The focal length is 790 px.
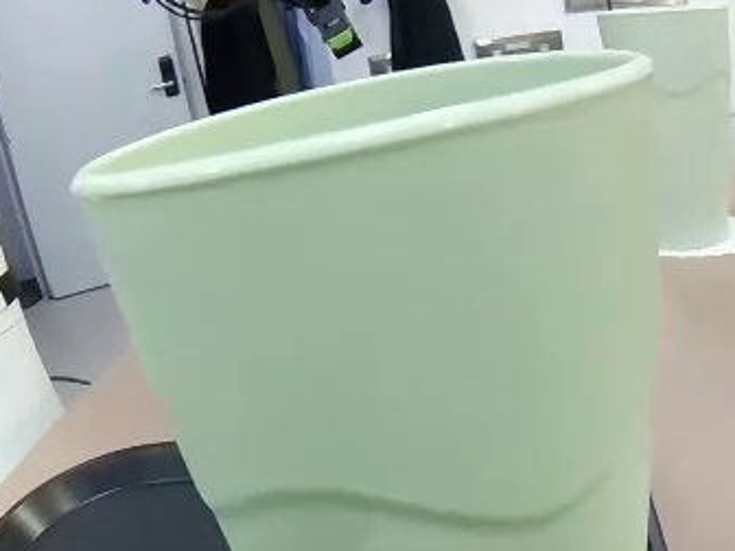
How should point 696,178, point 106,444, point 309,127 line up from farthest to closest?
point 696,178 > point 106,444 > point 309,127

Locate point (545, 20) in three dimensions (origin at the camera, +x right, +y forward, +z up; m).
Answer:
(0.832, 3.636, 1.242)

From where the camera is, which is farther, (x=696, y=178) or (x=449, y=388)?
(x=696, y=178)

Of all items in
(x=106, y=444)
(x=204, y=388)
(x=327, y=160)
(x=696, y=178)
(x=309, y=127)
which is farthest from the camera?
(x=696, y=178)

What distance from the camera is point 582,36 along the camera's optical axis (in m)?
3.639

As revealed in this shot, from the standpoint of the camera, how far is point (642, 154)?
0.294 feet

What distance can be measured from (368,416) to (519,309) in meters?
0.020

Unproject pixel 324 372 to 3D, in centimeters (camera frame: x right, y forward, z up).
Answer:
(-0.5, 8.6, -1.1)

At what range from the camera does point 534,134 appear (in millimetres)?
77

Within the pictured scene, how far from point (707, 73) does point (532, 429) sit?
428 mm

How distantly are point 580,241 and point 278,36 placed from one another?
3.718m

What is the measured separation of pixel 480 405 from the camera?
0.087m

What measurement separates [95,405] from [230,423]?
14.95 inches

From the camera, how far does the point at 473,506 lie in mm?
91

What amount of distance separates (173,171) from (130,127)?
4.087 m

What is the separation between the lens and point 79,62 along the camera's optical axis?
3.836 m

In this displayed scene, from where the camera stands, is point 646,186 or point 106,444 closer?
point 646,186

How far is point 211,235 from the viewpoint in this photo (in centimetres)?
8.2

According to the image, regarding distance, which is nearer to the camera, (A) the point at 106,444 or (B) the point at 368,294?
(B) the point at 368,294

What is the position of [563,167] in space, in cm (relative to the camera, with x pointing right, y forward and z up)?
(2.0, 8.0, 1.1)

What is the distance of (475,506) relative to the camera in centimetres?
9.1

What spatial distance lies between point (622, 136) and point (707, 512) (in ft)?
0.675

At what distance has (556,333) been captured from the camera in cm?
8.7
